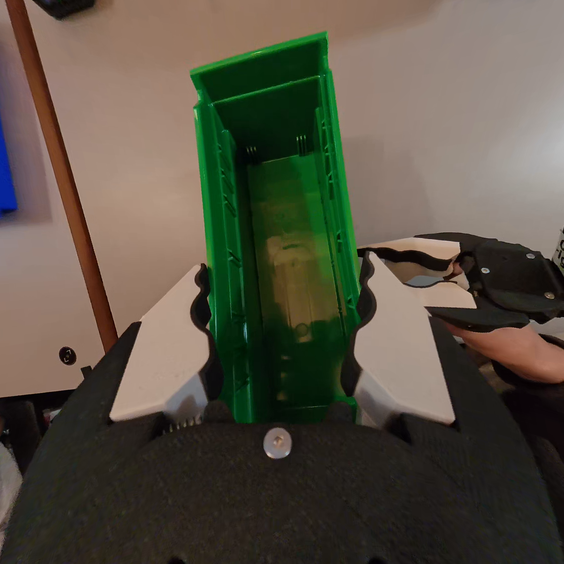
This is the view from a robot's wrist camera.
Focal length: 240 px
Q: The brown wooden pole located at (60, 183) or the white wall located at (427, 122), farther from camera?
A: brown wooden pole
